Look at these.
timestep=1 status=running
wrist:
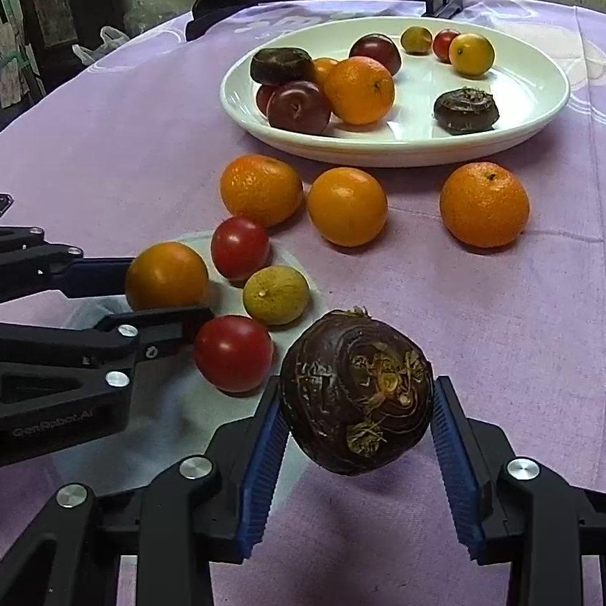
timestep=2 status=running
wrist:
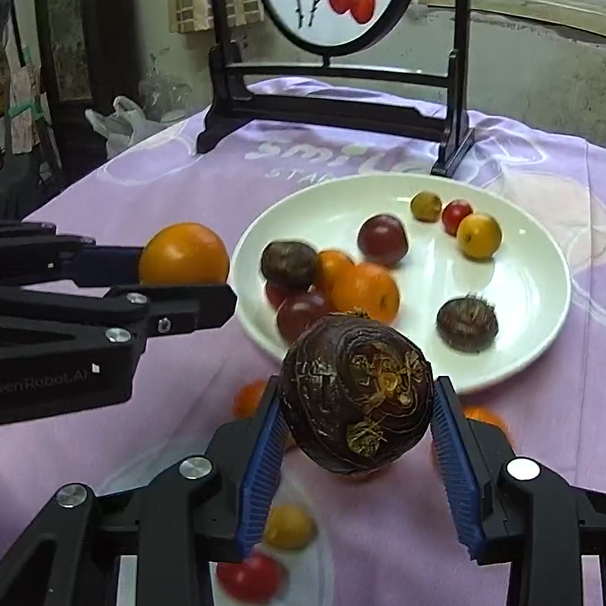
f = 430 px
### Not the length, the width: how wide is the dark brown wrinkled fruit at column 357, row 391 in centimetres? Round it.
4cm

